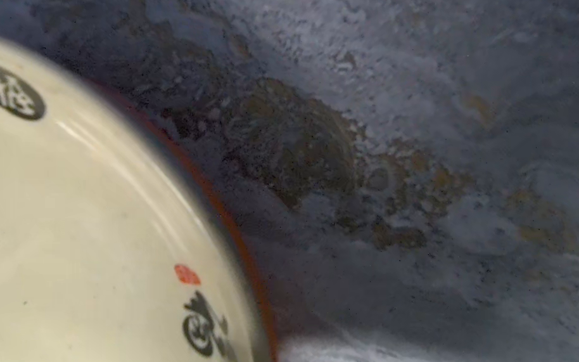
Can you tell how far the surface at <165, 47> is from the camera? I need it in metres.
0.107
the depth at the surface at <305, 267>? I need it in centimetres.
11.7
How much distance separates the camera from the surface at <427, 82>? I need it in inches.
4.0
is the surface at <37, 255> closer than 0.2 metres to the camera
Yes.
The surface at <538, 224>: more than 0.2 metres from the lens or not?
No.
